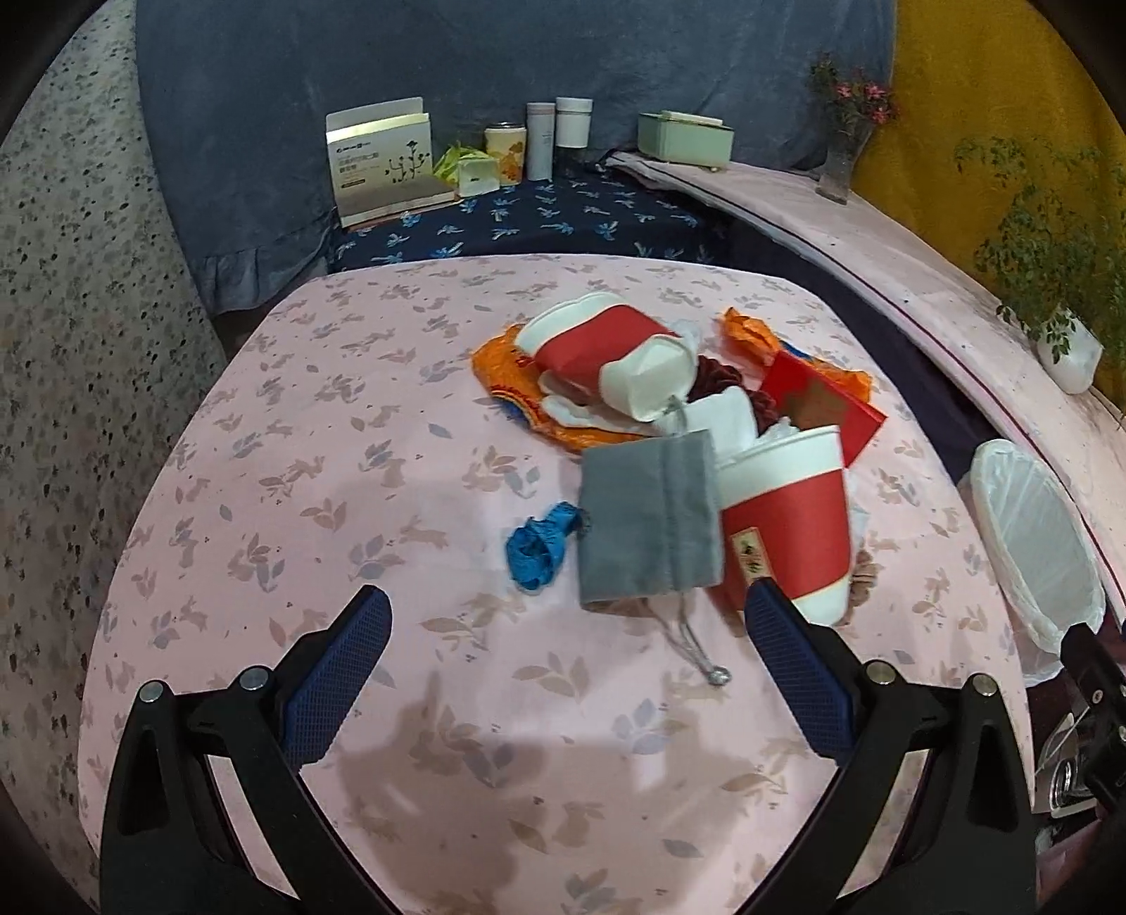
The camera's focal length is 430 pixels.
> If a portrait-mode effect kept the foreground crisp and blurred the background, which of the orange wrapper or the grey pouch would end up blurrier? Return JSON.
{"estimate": "the orange wrapper"}
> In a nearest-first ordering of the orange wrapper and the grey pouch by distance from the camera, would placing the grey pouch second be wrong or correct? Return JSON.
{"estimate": "wrong"}
